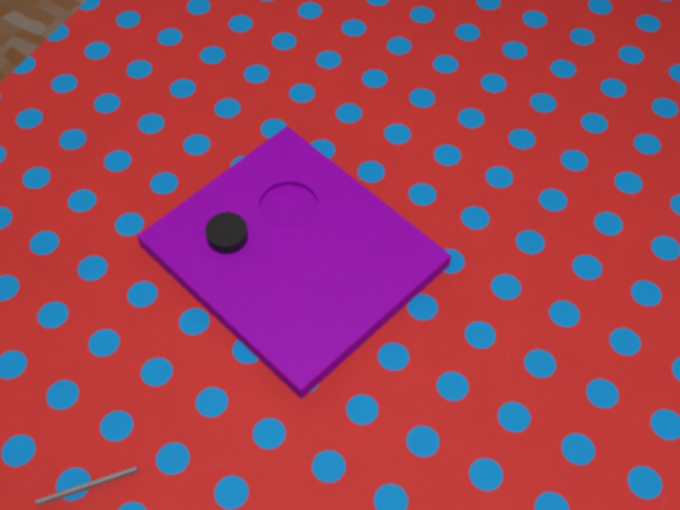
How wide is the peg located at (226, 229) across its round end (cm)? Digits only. 2.9
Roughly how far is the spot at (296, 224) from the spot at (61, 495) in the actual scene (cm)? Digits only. 24.2
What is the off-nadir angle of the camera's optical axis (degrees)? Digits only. 33
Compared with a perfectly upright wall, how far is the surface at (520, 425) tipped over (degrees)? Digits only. 90
